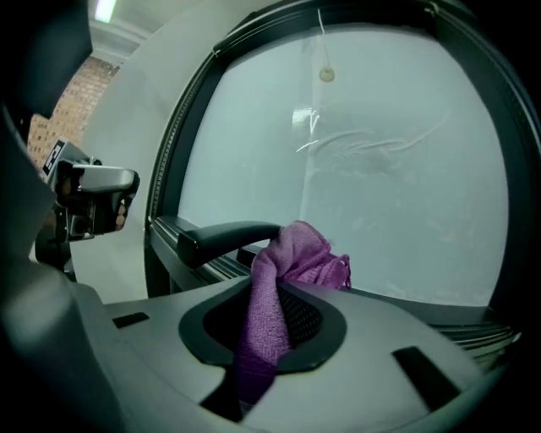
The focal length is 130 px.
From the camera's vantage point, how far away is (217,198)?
0.891 feet

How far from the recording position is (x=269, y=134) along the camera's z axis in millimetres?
218

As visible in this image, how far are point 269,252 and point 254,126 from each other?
10.09 inches

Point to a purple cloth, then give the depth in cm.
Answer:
(283, 275), 10.6 cm

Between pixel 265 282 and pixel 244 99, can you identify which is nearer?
pixel 265 282

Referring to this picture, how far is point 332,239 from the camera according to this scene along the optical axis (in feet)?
0.517

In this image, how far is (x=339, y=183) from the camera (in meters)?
0.158

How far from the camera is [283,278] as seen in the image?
0.103 meters

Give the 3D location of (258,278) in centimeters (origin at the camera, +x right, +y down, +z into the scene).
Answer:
(-1.0, 5.1, 9.7)

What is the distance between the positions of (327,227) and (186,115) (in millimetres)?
525

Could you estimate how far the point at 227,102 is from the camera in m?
0.300

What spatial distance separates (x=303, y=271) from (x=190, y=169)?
423 mm

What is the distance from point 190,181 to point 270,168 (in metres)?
0.278

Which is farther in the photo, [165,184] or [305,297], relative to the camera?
[165,184]

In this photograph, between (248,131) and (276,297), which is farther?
(248,131)

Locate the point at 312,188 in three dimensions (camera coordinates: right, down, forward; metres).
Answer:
(0.059, -0.038, 0.175)

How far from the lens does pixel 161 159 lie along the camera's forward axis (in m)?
0.303

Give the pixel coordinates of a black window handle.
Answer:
[224, 237]

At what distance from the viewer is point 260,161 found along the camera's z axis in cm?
22.2
